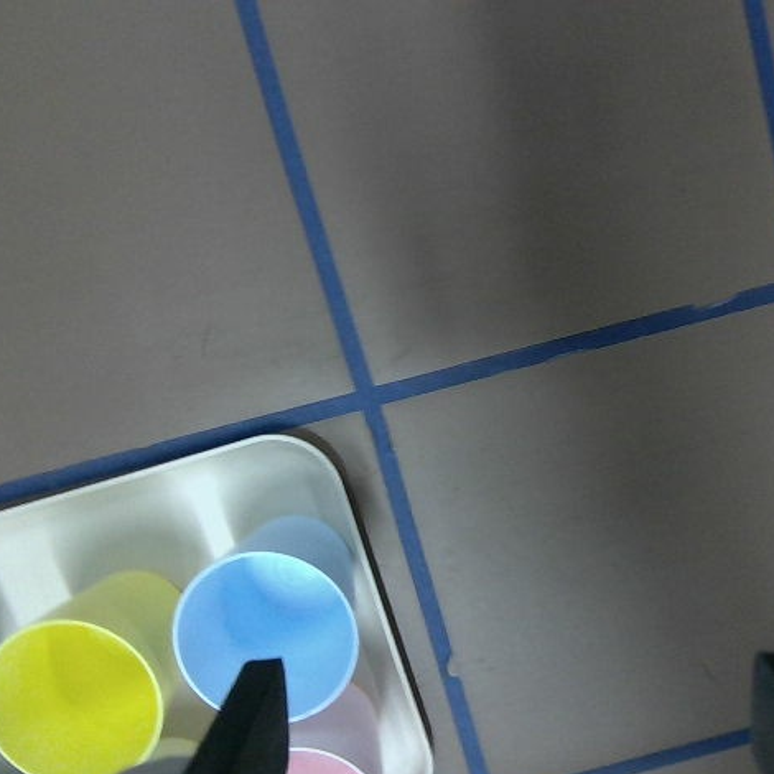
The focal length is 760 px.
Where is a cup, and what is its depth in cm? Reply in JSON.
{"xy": [76, 687], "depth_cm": 35.2}
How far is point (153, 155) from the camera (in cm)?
35.4
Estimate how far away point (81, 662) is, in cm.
35.9
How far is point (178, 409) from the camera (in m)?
0.37
